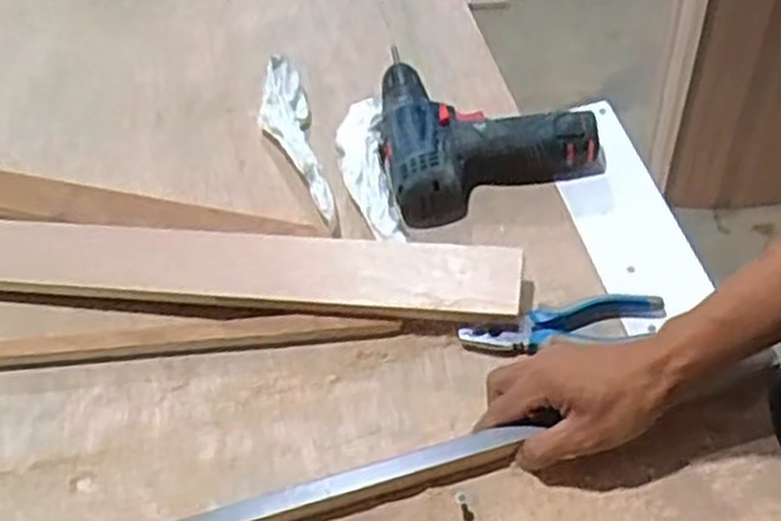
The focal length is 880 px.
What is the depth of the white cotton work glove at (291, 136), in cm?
81.7
